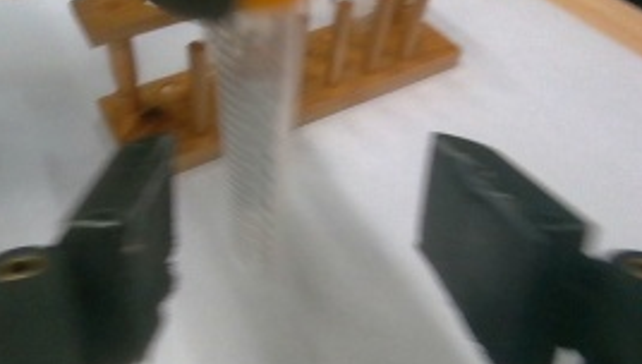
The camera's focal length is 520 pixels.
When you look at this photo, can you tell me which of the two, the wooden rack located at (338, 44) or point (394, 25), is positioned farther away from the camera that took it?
point (394, 25)
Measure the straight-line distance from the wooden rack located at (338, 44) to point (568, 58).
0.193m
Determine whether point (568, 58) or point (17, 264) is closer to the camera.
point (17, 264)
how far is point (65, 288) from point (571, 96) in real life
0.374m
